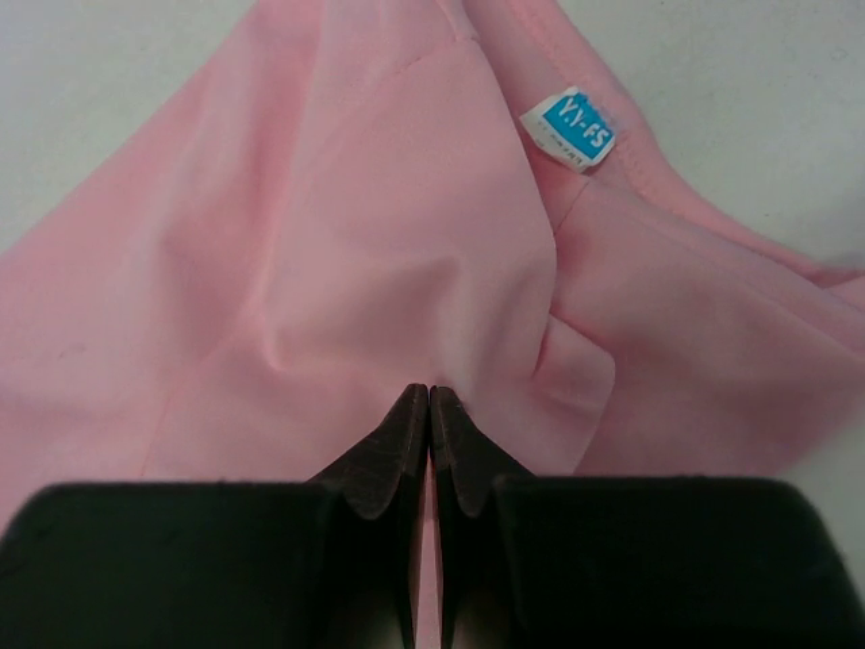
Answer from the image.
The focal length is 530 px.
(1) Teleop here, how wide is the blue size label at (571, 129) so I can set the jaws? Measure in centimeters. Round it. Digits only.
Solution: 2
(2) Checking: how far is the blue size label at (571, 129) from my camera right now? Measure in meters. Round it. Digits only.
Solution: 0.16
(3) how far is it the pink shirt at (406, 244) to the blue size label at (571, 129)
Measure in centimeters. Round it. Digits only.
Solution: 6
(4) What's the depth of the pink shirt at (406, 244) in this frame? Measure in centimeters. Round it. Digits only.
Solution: 16
